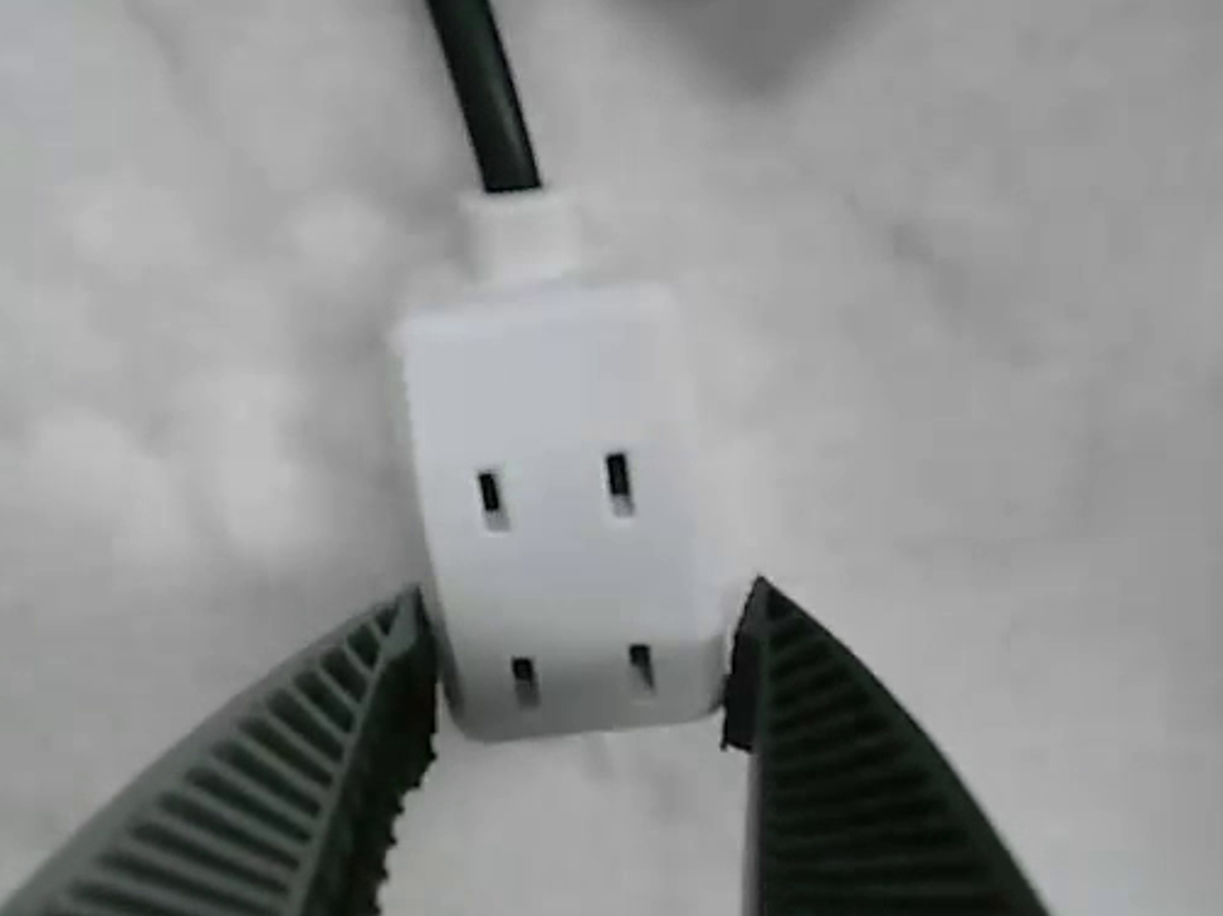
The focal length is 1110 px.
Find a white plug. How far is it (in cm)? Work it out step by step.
Position in the image: (548, 394)
Edge pixels: (516, 193), (598, 729)
Span in pixels = √((598 − 516)² + (729 − 193)²) = 542 px
Actual span ≈ 5.5 cm
Distance from the camera = focal length × actual span ÷ span in pixels = 1110 × 5.5 ÷ 542 = 11.3 cm
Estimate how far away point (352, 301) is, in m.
0.103
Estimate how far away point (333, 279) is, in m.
0.102
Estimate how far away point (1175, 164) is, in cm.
10.1
